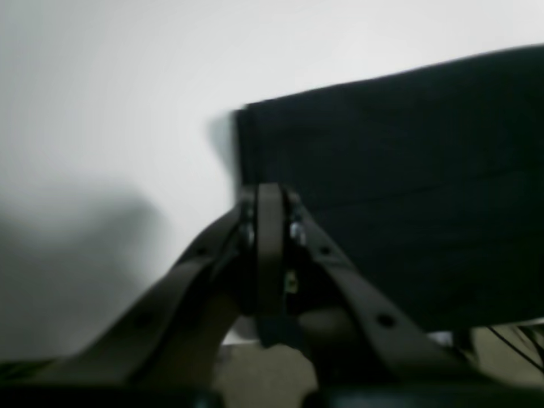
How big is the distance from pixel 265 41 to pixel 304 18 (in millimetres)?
31

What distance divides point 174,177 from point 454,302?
0.21 m

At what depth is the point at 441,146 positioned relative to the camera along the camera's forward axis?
19.9 centimetres

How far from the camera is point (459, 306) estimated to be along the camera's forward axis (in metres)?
0.20

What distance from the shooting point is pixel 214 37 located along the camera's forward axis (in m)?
0.23

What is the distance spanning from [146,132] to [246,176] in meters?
0.09

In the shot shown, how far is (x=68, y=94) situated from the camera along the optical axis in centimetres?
24.6

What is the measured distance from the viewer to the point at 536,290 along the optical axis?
0.19 metres

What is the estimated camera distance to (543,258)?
0.616 feet

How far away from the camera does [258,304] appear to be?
4.00 inches

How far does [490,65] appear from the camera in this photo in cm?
19.4

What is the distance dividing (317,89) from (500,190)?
13.2 centimetres

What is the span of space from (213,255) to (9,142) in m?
0.27

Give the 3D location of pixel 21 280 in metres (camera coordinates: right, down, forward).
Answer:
(-0.207, 0.063, 0.247)

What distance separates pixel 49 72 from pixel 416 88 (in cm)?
28.5

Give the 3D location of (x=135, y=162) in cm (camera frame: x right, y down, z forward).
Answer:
(-10.5, -3.2, 23.4)

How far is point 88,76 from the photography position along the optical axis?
0.24m

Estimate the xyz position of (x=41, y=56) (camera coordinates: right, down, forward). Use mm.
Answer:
(-193, -124, 253)
